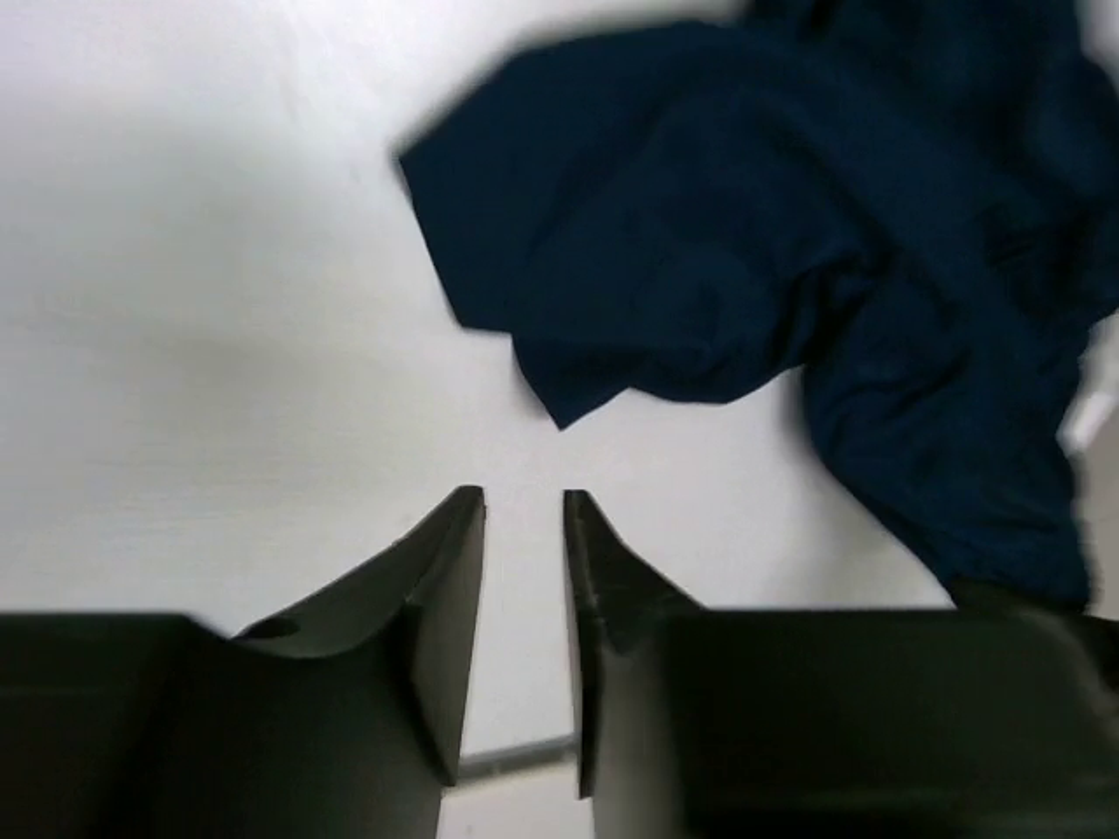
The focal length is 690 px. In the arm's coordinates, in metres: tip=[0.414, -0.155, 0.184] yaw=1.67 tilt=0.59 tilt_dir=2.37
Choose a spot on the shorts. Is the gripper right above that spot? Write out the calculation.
Shorts: at (735, 263)
Where the gripper would land: (348, 283)
Error right in the image ≈ 0.194 m
Error up in the image ≈ -0.014 m, after correcting for the viewing angle (in raw pixels, the point is above the landing spot)
Image right, in the arm's axes = (cos(yaw), sin(yaw)) = (cos(1.67), sin(1.67)) = (-0.099, 0.995)
Image up, in the arm's axes = (-sin(yaw), cos(yaw)) = (-0.995, -0.099)
Move = error right × image right + error up × image up = 0.194 × (-0.099, 0.995) + (-0.014) × (-0.995, -0.099) = (-0.005, 0.194) m
New position = tip + move = (0.414, -0.155) + (-0.005, 0.194) = (0.409, 0.039) m
Length of the move = √((-0.005)² + 0.194²) = 0.194 m
Lined up (within 0.02 m)? 0.194 ≥ 0.02, so no
